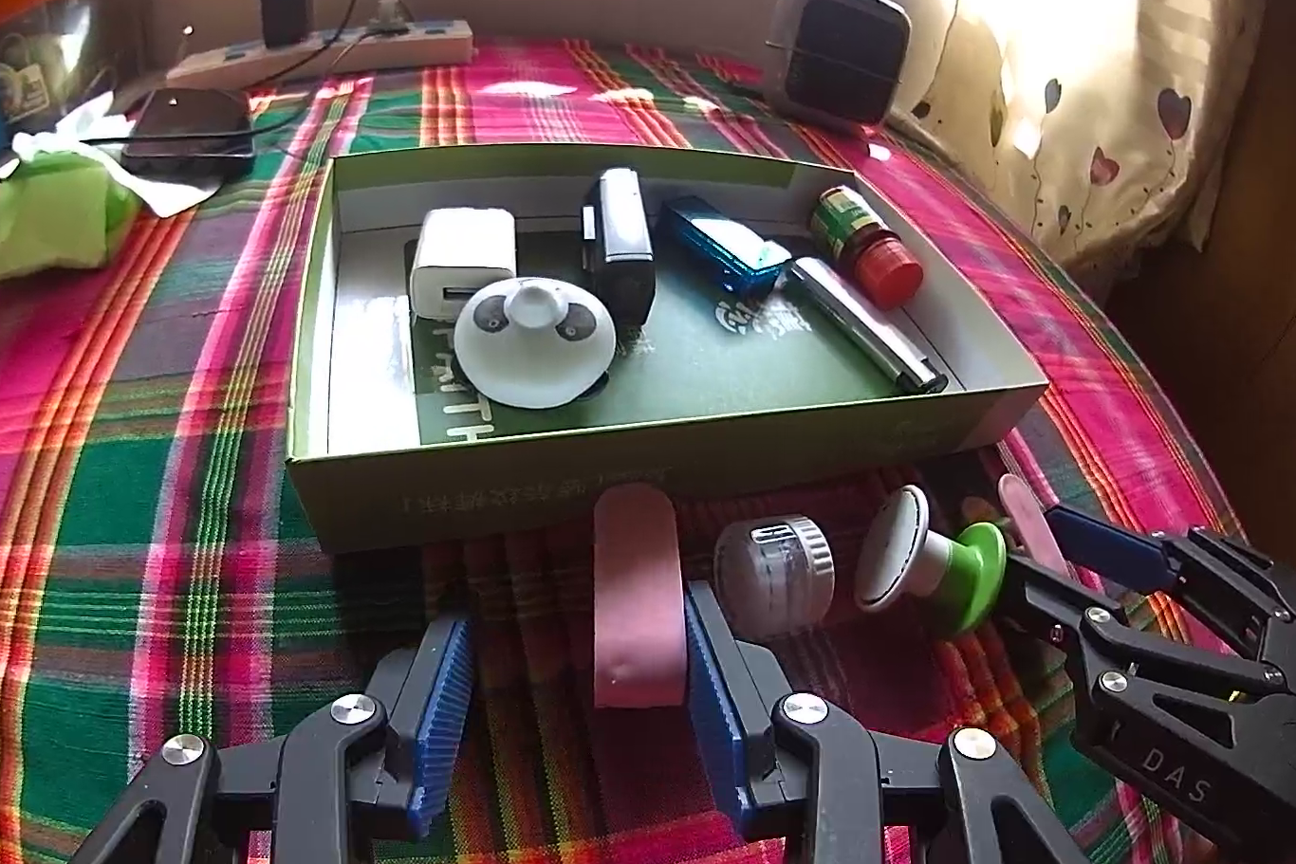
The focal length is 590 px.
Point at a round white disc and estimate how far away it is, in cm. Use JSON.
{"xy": [532, 343], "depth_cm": 15.7}
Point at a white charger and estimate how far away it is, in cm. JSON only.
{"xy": [465, 254], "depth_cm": 17.3}
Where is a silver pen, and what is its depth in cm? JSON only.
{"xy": [859, 323], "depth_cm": 20.2}
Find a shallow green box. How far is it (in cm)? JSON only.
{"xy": [621, 484], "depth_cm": 13.2}
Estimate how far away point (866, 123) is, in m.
0.394
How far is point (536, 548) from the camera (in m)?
0.141
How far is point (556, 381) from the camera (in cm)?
15.9
